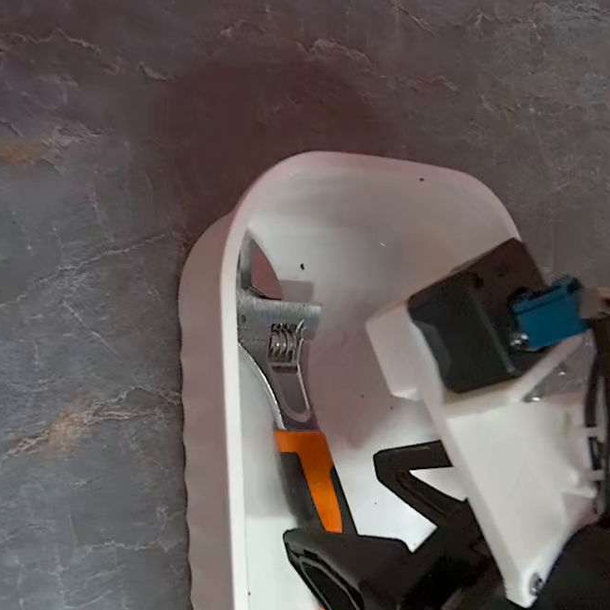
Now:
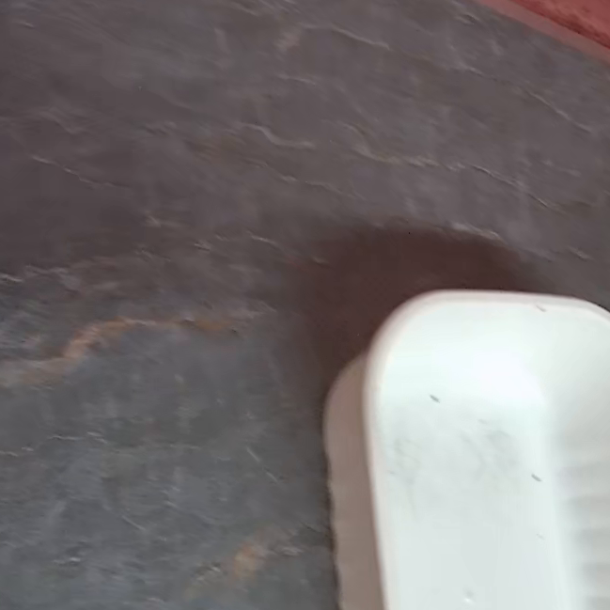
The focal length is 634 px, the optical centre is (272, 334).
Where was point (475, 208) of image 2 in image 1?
[342, 21]
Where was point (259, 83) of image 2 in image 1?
out of view
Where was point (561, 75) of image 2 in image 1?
out of view
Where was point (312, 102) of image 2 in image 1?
out of view
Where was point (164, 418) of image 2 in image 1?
out of view
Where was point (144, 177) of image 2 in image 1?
out of view
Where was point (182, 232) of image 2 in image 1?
out of view
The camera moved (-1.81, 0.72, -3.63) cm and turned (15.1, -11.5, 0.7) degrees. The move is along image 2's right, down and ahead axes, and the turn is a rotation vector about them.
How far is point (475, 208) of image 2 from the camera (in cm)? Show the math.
Same point in image 1: (342, 21)
Lens distortion: small, but non-square pixels can throw off triangulation
Depth ≈ 37.5 cm
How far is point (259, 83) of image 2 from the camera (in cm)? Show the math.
Same point in image 1: out of view, so can't triangulate
Depth ≈ 34.2 cm
